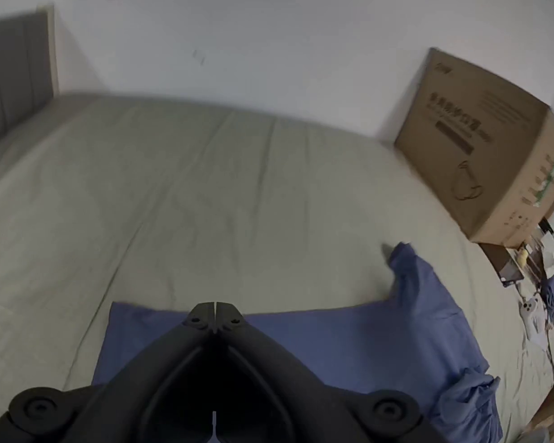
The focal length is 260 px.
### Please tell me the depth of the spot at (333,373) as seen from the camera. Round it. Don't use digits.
Twelve inches

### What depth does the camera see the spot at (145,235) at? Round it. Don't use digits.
Fourteen inches

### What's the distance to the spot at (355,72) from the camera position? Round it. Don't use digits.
Thirty-four inches

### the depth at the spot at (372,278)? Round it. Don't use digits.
Eighteen inches

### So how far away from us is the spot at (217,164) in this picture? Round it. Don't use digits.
Twenty-two inches

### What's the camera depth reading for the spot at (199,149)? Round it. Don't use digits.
Twenty-three inches

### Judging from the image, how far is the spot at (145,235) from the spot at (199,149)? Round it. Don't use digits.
Twelve inches

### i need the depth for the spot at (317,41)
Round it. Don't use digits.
Thirty inches

